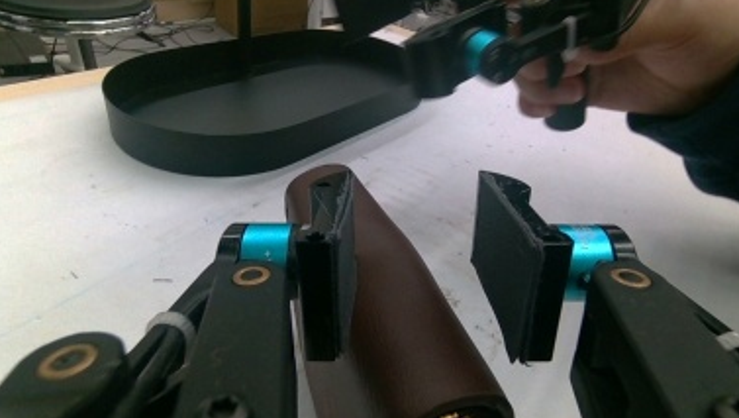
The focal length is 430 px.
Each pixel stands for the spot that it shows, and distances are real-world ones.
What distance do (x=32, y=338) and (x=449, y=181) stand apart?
0.25 metres

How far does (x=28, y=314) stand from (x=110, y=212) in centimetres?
6.9

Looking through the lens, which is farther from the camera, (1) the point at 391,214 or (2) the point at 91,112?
(2) the point at 91,112

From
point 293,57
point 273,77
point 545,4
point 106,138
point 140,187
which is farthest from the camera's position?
point 293,57

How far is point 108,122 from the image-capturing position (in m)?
0.31

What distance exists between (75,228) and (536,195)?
291mm

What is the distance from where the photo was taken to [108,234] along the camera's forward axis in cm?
22.0

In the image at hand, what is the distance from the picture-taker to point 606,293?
6.7 cm

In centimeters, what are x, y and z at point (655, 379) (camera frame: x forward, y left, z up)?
(5.2, -3.6, -2.1)

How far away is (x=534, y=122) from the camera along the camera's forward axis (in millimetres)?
423

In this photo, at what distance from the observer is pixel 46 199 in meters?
0.23

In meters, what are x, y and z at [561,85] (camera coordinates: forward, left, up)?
(0.208, -0.096, 0.061)

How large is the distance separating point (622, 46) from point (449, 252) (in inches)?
5.21

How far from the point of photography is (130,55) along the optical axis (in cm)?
204.1

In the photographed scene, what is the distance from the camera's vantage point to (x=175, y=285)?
7.91 inches

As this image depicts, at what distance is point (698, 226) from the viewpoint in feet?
1.02

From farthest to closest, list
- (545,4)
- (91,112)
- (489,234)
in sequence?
(91,112) > (545,4) > (489,234)

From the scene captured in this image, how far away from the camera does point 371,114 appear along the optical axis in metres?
0.35

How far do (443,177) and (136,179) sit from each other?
20.3cm

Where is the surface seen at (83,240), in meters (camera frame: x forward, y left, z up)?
(0.215, 0.143, -0.016)

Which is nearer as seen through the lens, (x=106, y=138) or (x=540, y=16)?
(x=540, y=16)

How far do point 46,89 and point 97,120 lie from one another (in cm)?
6.9

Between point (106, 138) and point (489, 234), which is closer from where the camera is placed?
point (489, 234)
